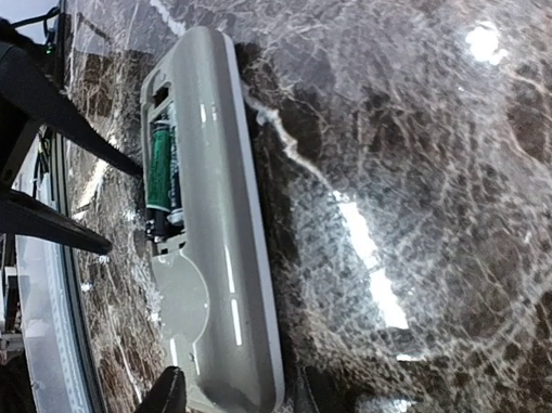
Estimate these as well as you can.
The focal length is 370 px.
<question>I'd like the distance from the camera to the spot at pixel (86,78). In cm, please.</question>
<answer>28.5</answer>
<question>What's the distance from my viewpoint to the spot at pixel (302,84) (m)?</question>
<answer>0.104</answer>
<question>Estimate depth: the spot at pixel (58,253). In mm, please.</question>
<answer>322</answer>
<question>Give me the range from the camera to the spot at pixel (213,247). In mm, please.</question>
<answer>100</answer>
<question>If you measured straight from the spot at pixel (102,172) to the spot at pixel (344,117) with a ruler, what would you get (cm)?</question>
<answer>19.1</answer>
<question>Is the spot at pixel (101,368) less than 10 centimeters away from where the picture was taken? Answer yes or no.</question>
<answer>No.</answer>
